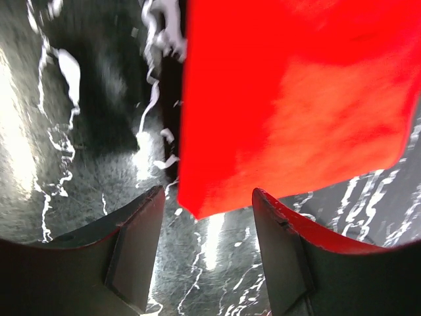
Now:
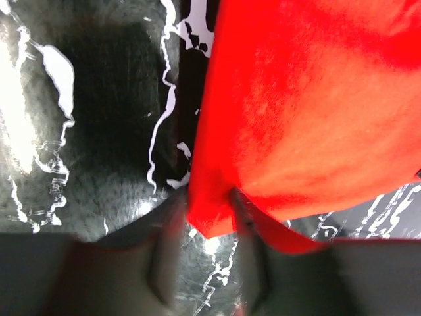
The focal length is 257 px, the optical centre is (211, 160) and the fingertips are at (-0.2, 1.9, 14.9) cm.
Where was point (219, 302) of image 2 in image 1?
[208, 285]
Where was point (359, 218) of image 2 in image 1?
[334, 208]
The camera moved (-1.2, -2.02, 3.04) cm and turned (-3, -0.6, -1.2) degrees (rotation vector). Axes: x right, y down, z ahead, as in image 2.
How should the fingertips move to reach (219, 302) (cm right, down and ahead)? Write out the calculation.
Same point in image 1: (208, 285)
Lens distortion: small
With the camera's turn undone = (208, 285) rotated by (3, 0.6, 1.2) degrees = (208, 269)
Shift in y = 269 − 302 = -33 px
Pixels from centre = 269 − 160 = 109 px
Depth = (focal length × move down − pixels from centre × move ahead) ÷ shift = (257 × (-2.02) − 109 × 3.04) ÷ (-33) = (-519.14 − 331.36) ÷ (-33) = -850.5 ÷ (-33) = 25.8 cm
Right of the camera = (x − centre x) × depth ÷ focal length = (219 − 211) × 25.8 ÷ 257 = 0.8 cm
Down from the camera = (y − centre y) × depth ÷ focal length = (302 − 160) × 25.8 ÷ 257 = 14.3 cm
From the fingertips = (right, down, depth) − fingertips = (0.8, 14.3, 25.8) − (-0.2, 1.9, 14.9) = (1.0, 12.4, 10.9) cm
If I closed now, would that point be between the fingertips? no
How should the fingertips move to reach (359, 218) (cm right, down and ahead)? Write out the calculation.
Same point in image 1: (334, 208)
Lens distortion: small
With the camera's turn undone = (334, 208) rotated by (3, 0.6, 1.2) degrees = (335, 197)
Shift in x = 335 − 359 = -24 px
Pixels from centre = 335 − 211 = 124 px
Depth = (focal length × move right − pixels from centre × move ahead) ÷ shift = (257 × (-1.2) − 124 × 3.04) ÷ (-24) = (-308.4 − 376.96) ÷ (-24) = -685.36 ÷ (-24) = 28.6 cm
Right of the camera ≈ 16.7 cm
Down from the camera ≈ 6.6 cm
From the fingertips = (right, down, depth) − fingertips = (16.7, 6.6, 28.6) − (-0.2, 1.9, 14.9) = (16.9, 4.7, 13.7) cm
If I closed now, would that point be between the fingertips? no
